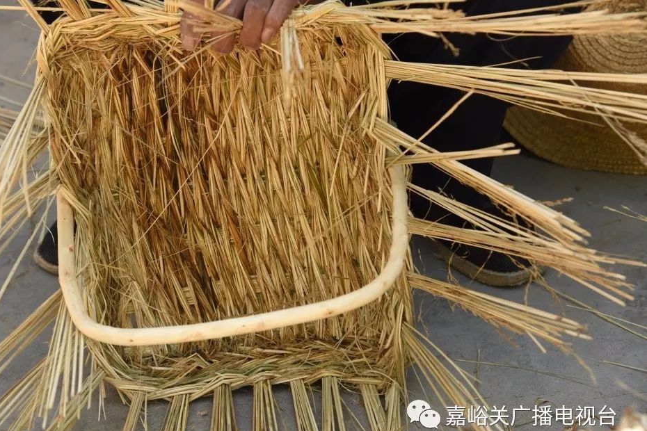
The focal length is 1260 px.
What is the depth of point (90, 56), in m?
0.949
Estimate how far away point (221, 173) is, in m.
1.010
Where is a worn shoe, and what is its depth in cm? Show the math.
Pixel: (472, 254)
Edges: (411, 199), (526, 282)
Apparent size = sqrt((526 - 411)**2 + (282 - 199)**2) = 142 px
True size ~ 12.7 cm
Depth = focal length * true size / apparent size = 1260 * 12.7 / 142 = 112.7 cm
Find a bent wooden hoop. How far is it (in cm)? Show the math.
Pixel: (233, 322)
Edges: (69, 308), (403, 266)
Apparent size = sqrt((403 - 69)**2 + (308 - 266)**2) = 337 px
True size ~ 23.4 cm
Depth = focal length * true size / apparent size = 1260 * 23.4 / 337 = 87.5 cm
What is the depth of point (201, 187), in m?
1.012
